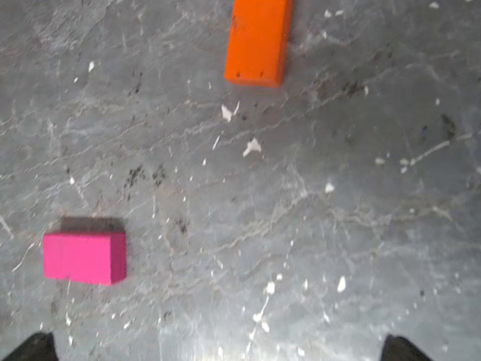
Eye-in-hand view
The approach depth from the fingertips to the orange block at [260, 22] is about 4.9 in.
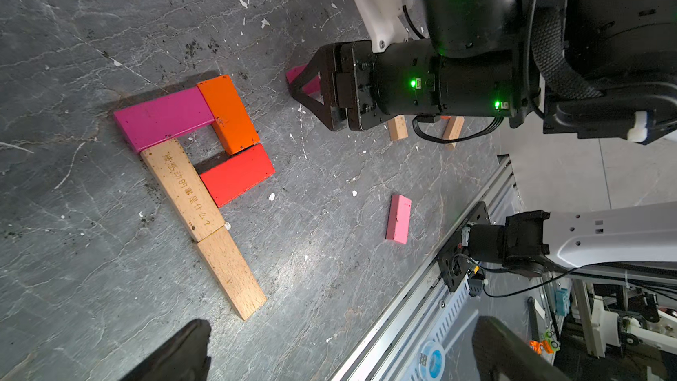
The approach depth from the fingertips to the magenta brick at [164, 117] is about 5.6 in.
